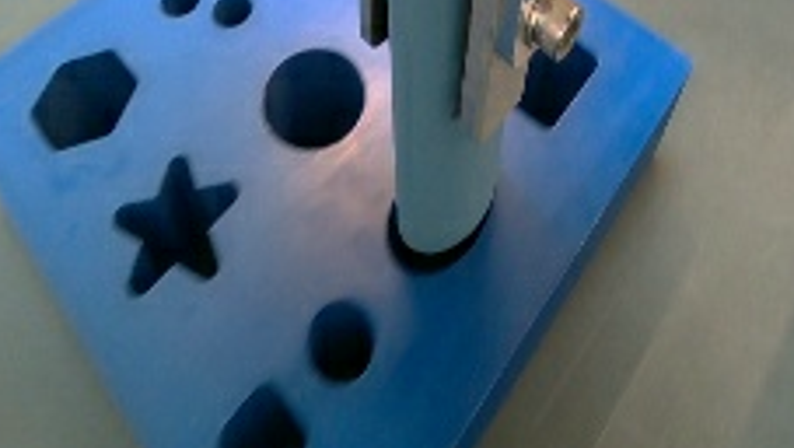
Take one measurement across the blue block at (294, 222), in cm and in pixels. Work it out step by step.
Actual size ≈ 23.7 cm
Opposite edges: (13, 49), (519, 362)
Size in the image = √((519 - 13)² + (362 - 49)²) = 595 px
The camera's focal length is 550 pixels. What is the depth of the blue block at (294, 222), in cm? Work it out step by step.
Distance from the camera = focal length · actual size / size in the image = 550 · 23.7 / 595 = 21.9 cm
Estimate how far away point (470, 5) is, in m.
0.130
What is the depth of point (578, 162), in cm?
21.2
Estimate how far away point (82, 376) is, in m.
0.226
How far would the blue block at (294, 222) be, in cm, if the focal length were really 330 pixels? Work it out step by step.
Distance from the camera = focal length · actual size / size in the image = 330 · 23.7 / 595 = 13.1 cm
